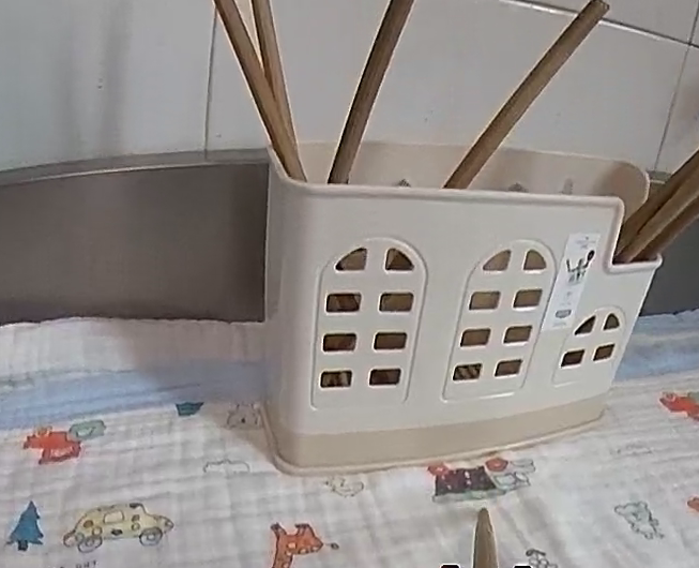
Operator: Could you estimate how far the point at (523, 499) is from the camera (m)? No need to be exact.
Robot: 0.29 m
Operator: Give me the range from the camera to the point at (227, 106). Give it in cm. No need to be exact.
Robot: 38 cm
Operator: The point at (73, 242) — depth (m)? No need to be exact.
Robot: 0.35 m
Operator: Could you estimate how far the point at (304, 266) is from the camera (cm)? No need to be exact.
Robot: 26 cm
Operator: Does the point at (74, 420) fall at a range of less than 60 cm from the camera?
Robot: yes
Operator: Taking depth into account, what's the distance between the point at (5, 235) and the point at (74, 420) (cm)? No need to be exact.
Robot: 11 cm
